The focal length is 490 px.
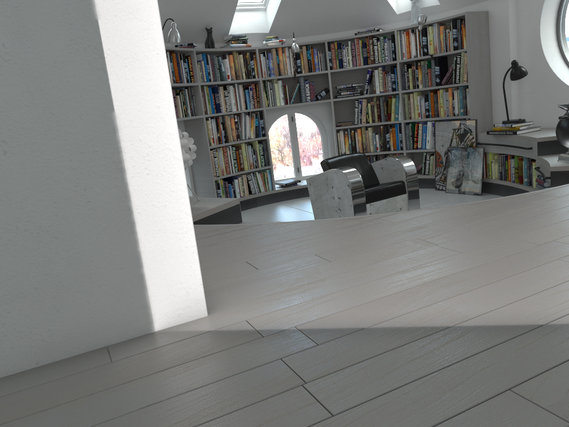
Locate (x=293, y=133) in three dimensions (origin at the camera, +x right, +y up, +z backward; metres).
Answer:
(0.12, 0.94, -7.11)

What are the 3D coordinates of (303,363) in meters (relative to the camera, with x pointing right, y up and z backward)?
(0.04, -0.39, -1.15)

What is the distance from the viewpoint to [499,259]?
166cm

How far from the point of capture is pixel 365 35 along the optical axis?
637 cm

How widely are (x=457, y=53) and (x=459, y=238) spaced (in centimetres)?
459

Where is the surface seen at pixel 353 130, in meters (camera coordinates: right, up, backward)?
(0.94, 0.92, -6.69)

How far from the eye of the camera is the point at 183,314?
1457 millimetres

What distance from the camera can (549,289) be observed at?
4.54ft

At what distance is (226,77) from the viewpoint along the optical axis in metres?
6.16

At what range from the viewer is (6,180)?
1217 mm

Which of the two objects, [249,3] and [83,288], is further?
[249,3]

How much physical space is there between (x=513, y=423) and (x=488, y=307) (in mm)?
486

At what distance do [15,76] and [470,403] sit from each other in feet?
4.10

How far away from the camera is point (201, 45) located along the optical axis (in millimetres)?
6265

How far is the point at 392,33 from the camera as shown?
6416 millimetres

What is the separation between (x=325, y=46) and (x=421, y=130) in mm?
1690

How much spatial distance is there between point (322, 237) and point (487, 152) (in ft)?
13.7

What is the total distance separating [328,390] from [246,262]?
38.2 inches

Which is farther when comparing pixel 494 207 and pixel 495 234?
pixel 494 207

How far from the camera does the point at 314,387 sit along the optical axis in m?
1.05

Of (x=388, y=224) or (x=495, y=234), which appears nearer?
(x=495, y=234)

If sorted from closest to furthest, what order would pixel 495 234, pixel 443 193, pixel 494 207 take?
1. pixel 495 234
2. pixel 494 207
3. pixel 443 193

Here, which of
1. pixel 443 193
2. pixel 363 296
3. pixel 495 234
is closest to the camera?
pixel 363 296
